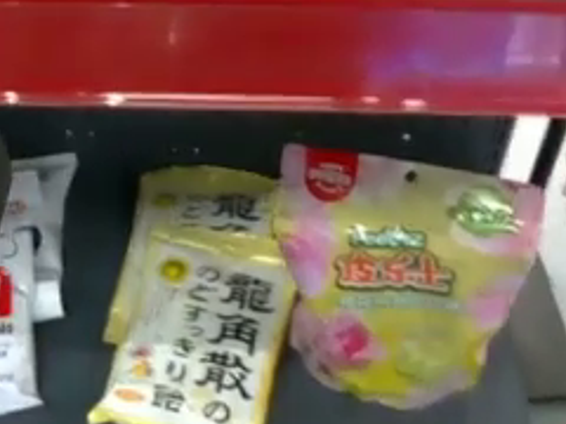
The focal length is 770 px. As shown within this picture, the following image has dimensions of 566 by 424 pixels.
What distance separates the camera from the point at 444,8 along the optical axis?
0.249m

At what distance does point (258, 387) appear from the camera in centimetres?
61.7

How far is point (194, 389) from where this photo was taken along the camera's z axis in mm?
607

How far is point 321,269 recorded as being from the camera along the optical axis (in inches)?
21.79

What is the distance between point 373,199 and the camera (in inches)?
20.56

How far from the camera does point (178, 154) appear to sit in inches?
29.87

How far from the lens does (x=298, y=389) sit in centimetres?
63.9

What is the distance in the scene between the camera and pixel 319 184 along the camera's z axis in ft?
1.734

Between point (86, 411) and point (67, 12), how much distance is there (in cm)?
43.7

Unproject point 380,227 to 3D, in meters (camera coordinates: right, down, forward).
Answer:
(0.064, 0.010, 0.525)

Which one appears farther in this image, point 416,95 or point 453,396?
point 453,396

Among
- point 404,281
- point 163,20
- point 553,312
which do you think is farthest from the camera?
point 553,312

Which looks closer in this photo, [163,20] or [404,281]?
[163,20]

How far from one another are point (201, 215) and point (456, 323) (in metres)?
0.257

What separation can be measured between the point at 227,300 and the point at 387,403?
6.10 inches

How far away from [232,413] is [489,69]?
414 millimetres

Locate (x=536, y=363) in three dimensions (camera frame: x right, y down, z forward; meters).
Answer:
(0.402, 0.242, 1.268)

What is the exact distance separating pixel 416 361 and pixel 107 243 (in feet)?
1.002

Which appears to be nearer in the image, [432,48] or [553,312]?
[432,48]

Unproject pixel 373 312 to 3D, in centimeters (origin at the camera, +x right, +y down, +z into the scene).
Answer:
(6.4, 7.2, 56.8)

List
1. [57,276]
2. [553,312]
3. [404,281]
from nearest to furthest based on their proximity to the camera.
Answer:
[404,281] → [57,276] → [553,312]

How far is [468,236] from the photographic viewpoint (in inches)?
20.23

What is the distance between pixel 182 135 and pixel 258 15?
0.508 m
